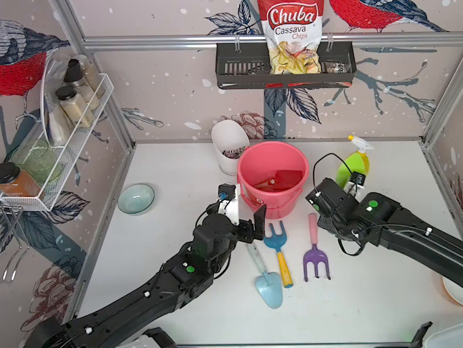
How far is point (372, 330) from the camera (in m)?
0.802
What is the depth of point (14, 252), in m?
0.651
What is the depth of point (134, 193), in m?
1.031
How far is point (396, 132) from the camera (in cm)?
125.5
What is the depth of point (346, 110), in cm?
121.1
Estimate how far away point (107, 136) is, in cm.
114.4
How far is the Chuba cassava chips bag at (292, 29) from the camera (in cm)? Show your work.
Opposite edges: (263, 29), (322, 29)
True span ~ 16.1 cm
Span in the image = 322 - 263 = 59 px
Focal length ~ 310 px
Depth = focal length * true span / span in the image = 310 * 16.1 / 59 = 84.6 cm
